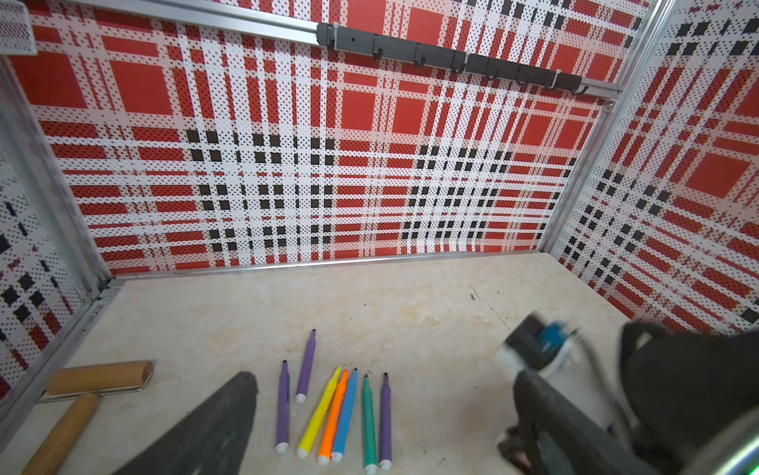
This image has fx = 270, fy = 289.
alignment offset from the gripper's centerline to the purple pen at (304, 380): 12.3 cm to the left and 28.6 cm down
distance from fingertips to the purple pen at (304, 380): 37.7 cm
